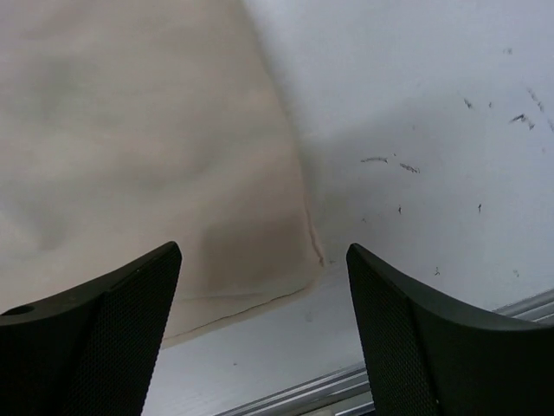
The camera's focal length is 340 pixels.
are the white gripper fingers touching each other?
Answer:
No, they're black and apart.
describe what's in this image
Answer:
A beige piece of fabric lies on a scuffed pale surface with a metallic strip along its edge, with two black gripper fingers at the bottom corners.
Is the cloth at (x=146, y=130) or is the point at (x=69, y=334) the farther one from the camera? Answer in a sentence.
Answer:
Depth comparison of the cloth at (x=146, y=130) and the point at (x=69, y=334): the farther is the cloth at (x=146, y=130).
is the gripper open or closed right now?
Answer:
The gripper is open.
